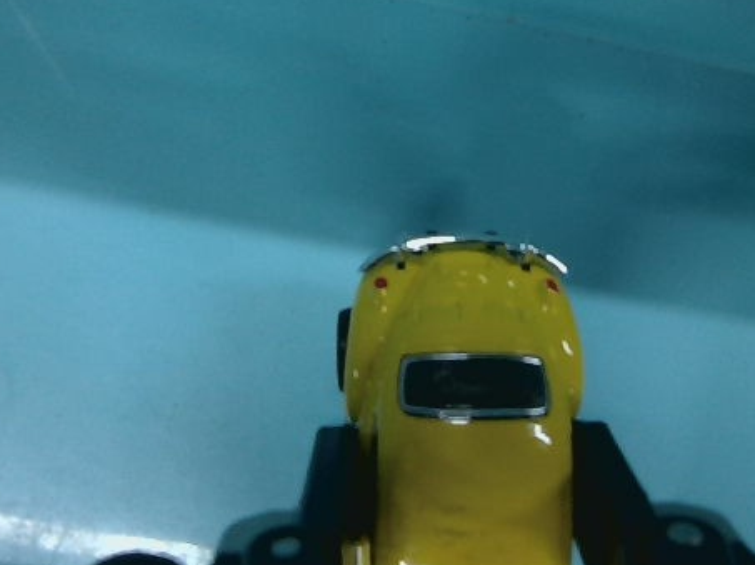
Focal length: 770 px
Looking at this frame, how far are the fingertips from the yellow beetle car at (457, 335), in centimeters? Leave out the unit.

3.7

